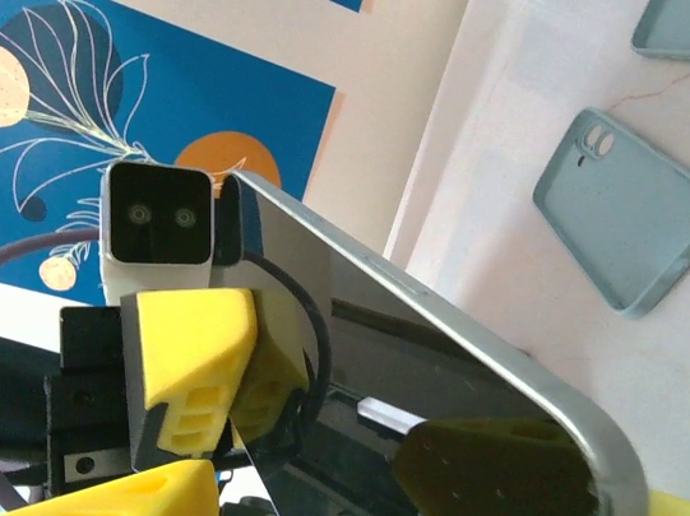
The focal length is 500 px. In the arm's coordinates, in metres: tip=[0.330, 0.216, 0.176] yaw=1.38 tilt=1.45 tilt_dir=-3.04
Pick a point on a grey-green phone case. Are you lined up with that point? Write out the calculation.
Grey-green phone case: at (630, 210)
Going straight down, the gripper lands: right of the image
Offset right in the image ≈ -0.007 m
Offset up in the image ≈ 0.195 m
Image right, in the arm's axes = (cos(yaw), sin(yaw)) = (cos(1.38), sin(1.38)) = (0.190, 0.982)
Image up, in the arm's axes = (-sin(yaw), cos(yaw)) = (-0.982, 0.190)
Move = offset right × image right + offset up × image up = -0.007 × (0.190, 0.982) + 0.195 × (-0.982, 0.190) = (-0.193, 0.030) m
Goal = tip + move = (0.330, 0.216) + (-0.193, 0.030) = (0.137, 0.246) m
Distance to move = √((-0.193)² + 0.030²) = 0.195 m
Lined up (within 0.02 m)? 0.195 ≥ 0.02, so no
